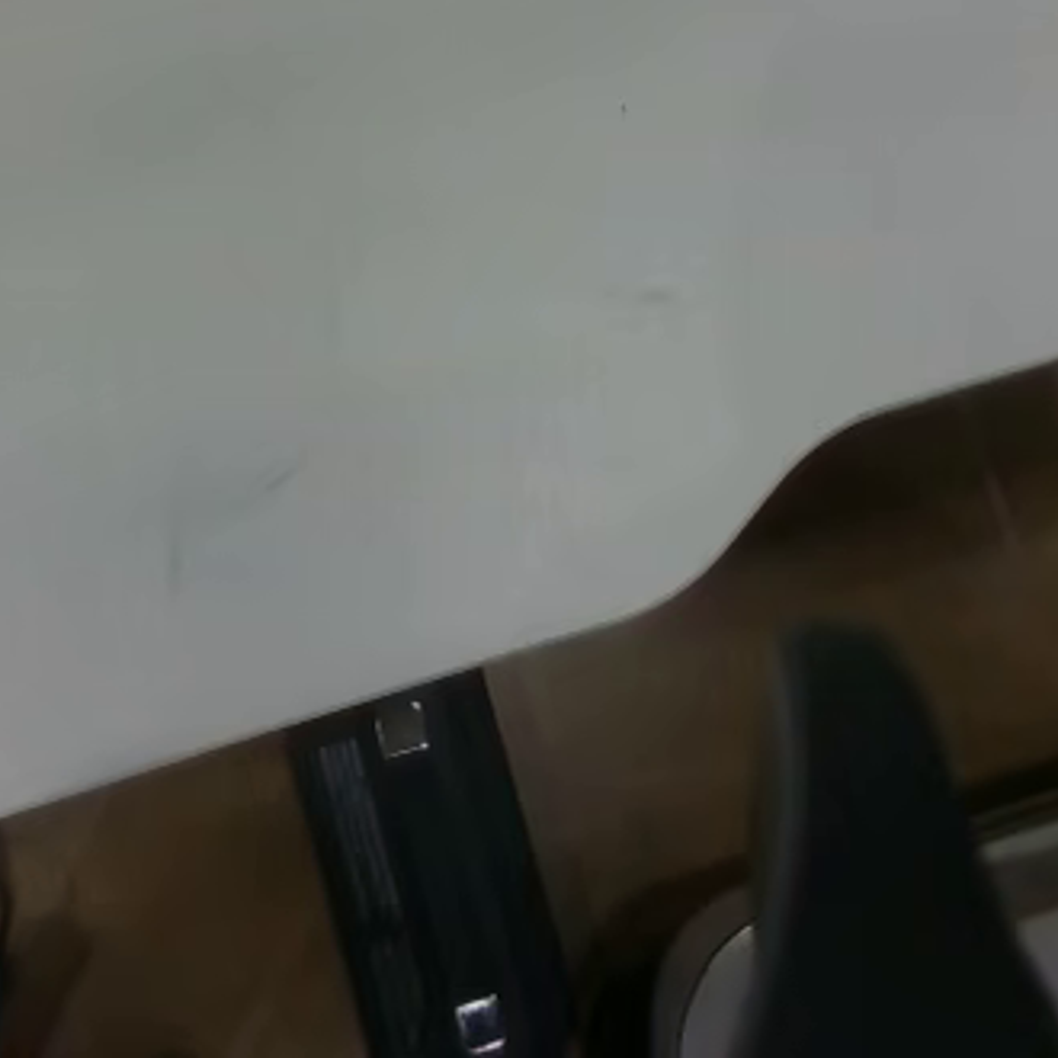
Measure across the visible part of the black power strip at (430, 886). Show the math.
Real size ≈ 11.8 cm
Edges: (333, 914), (534, 858)
Apparent size = √((534 − 333)² + (914 − 858)²) = 209 px
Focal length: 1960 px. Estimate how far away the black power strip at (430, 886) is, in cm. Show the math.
Depth = focal length × real size ÷ apparent size = 1960 × 11.8 ÷ 209 = 110.7 cm
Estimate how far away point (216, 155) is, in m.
0.411
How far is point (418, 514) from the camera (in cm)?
40.0
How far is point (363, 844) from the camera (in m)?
1.099
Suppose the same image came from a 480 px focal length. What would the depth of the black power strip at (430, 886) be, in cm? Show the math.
Depth = focal length × real size ÷ apparent size = 480 × 11.8 ÷ 209 = 27.1 cm
